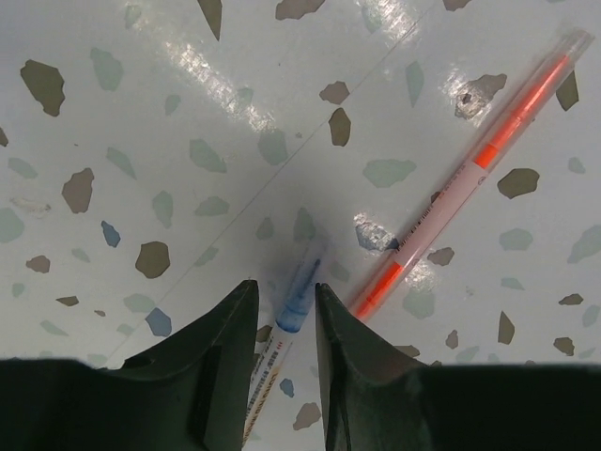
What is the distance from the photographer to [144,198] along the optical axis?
0.493 ft

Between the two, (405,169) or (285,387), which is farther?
(285,387)

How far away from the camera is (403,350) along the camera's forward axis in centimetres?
17.4

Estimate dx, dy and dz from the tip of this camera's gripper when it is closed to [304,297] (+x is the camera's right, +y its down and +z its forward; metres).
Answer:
(0.007, 0.006, 0.016)

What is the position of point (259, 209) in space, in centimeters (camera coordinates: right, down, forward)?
(-1.9, -0.8, 15.1)

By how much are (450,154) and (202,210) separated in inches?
4.02

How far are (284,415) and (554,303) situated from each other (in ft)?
0.47

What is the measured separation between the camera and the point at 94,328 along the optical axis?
173 millimetres

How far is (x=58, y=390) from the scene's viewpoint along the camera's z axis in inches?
1.29

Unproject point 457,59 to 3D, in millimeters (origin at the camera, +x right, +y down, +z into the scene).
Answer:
(55, -61, 131)

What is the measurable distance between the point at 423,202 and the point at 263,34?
0.09 m

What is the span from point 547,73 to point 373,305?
0.11 metres

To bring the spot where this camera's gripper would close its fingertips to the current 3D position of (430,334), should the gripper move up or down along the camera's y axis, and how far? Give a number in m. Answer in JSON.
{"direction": "down", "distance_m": 0.025}

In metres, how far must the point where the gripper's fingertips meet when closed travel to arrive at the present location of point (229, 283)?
0.03

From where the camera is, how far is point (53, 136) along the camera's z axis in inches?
5.60

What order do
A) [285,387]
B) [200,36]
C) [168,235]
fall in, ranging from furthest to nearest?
[285,387] > [168,235] > [200,36]

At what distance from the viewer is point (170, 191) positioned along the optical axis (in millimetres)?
149

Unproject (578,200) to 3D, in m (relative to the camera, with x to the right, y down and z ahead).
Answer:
(0.111, -0.011, 0.148)

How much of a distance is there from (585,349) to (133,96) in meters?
0.23

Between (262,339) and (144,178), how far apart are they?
0.294 ft

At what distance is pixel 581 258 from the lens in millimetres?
156

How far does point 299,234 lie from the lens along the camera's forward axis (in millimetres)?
155

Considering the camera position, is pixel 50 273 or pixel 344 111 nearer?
pixel 344 111

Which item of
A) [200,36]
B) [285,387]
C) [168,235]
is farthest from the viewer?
[285,387]

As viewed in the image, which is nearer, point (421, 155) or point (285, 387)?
point (421, 155)

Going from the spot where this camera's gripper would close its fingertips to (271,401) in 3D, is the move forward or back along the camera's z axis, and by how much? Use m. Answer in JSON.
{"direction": "forward", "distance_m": 0.038}

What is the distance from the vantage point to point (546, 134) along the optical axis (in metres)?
0.14
